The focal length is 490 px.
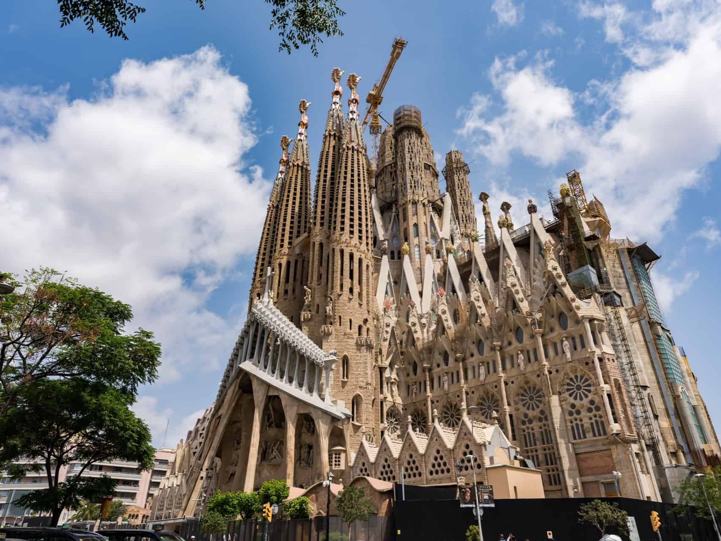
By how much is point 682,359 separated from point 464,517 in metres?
29.0

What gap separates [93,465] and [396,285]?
167ft

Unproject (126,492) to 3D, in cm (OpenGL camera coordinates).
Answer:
(-3491, -3316, -7457)

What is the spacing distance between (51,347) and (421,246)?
37900mm

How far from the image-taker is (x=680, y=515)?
20516 millimetres

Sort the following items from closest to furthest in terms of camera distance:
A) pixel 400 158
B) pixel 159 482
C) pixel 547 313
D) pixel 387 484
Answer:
pixel 387 484
pixel 547 313
pixel 400 158
pixel 159 482

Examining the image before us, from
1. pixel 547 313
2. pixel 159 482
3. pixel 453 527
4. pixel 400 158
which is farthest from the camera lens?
pixel 159 482

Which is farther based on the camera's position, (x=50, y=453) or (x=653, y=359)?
(x=653, y=359)

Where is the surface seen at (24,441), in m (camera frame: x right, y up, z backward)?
(-15.20, -7.73, -22.79)

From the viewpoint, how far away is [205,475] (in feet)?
119

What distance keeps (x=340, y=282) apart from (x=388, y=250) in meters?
15.9

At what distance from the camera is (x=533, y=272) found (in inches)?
1473

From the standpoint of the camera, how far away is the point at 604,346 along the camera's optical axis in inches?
1112

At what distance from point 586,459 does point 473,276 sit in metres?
16.9

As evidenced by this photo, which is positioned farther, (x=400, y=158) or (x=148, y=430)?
(x=400, y=158)

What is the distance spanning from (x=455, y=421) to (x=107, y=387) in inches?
878

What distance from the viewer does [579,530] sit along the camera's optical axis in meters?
17.1

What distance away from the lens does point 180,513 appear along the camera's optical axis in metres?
36.2

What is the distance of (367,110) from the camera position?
73.4m

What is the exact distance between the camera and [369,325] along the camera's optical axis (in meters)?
38.1

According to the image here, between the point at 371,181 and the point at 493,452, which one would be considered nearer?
the point at 493,452

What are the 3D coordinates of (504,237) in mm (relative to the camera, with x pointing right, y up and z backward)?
(12920, 2973, -43403)

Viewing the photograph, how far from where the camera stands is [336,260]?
131 ft
